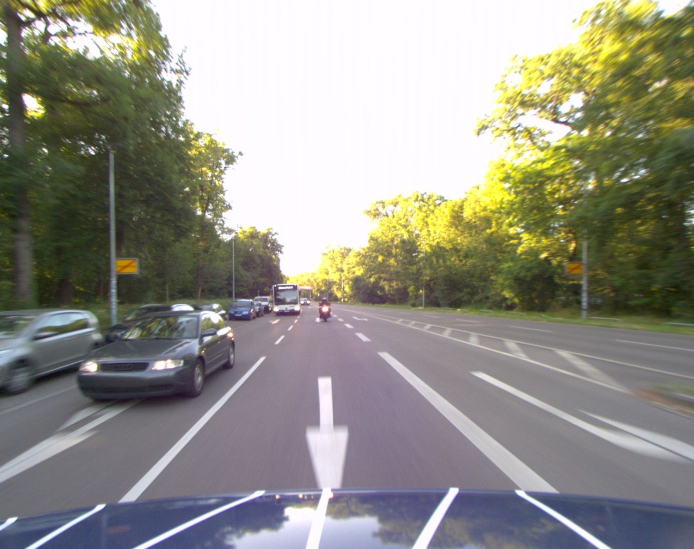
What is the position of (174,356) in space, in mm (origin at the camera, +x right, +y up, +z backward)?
(-2782, -1313, -5820)

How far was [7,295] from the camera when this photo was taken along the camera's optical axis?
12363 mm

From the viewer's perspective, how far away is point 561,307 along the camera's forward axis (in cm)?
2724

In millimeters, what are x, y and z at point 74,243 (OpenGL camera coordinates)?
(-12952, 1427, -17277)

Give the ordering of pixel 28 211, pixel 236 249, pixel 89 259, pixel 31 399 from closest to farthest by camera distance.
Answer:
pixel 31 399 < pixel 28 211 < pixel 89 259 < pixel 236 249

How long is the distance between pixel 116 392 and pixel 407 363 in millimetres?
6473

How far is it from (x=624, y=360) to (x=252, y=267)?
5239cm

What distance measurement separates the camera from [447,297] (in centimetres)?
4173

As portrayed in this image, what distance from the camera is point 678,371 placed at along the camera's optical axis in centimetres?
793

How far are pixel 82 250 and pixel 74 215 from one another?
1718 millimetres

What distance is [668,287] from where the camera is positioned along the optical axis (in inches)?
742

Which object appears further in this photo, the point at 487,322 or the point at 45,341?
the point at 487,322

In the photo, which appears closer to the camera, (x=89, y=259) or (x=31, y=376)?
(x=31, y=376)

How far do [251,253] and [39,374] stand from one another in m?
52.0

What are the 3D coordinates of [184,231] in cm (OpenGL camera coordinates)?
(-879, 224, -2005)

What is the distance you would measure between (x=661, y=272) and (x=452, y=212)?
31173mm

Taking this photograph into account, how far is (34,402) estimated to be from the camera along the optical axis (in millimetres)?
6276

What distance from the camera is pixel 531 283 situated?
28.4 m

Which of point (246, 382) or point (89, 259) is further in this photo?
point (89, 259)

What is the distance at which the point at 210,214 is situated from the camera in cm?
4434

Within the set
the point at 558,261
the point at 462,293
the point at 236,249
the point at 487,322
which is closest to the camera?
the point at 487,322

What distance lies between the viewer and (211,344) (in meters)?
6.68

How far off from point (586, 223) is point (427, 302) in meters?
33.9
